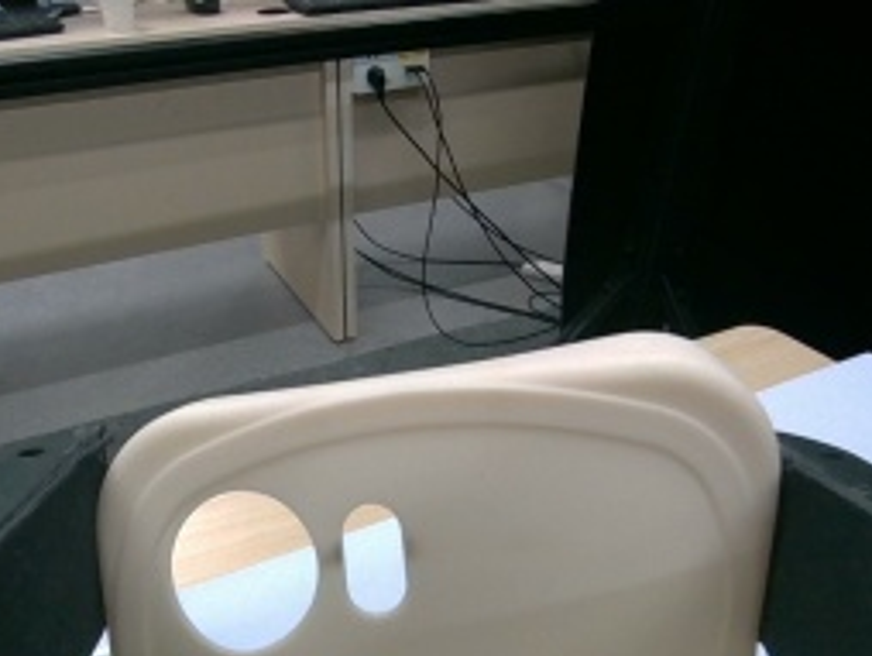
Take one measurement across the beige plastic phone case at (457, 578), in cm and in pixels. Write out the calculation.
Actual span ~ 7.7 cm
Opposite edges: (104, 578), (763, 578)
Span in pixels = 763 - 104 = 659 px
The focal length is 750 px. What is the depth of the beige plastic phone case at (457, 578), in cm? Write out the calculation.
Depth = focal length * actual span / span in pixels = 750 * 7.7 / 659 = 8.8 cm
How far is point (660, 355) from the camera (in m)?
0.083
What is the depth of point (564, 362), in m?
0.083
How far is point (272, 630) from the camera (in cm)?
38.2
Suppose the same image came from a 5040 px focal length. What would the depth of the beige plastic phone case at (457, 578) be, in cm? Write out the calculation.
Depth = focal length * actual span / span in pixels = 5040 * 7.7 / 659 = 58.9 cm
